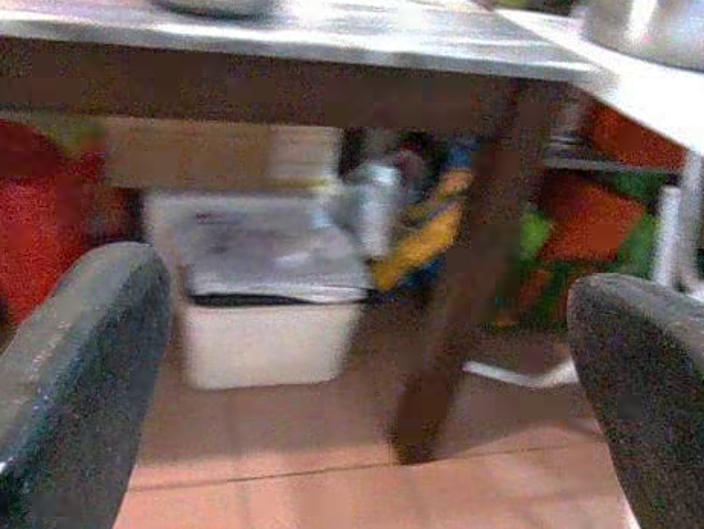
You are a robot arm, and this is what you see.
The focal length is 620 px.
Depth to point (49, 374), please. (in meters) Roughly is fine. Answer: 0.06 meters
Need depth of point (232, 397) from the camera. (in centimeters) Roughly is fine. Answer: 113 centimeters
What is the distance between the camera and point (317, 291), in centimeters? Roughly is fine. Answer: 106 centimeters
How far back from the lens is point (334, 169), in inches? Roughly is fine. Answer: 48 inches
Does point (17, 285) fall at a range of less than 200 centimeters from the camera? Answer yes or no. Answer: yes
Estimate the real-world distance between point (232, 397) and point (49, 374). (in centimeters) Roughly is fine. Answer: 111 centimeters
